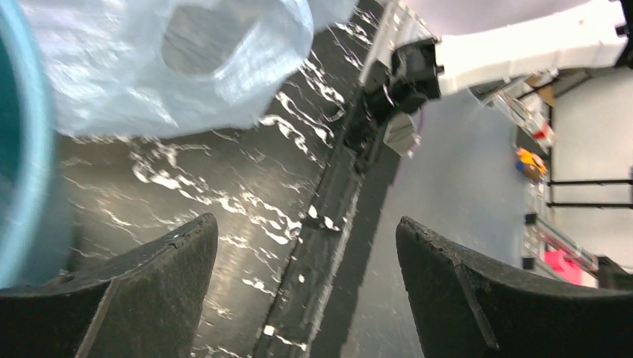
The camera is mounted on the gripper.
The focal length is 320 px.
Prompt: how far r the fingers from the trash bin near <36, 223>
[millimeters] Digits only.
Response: 98

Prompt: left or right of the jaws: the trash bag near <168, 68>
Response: left

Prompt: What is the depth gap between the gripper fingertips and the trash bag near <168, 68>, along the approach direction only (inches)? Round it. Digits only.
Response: 5

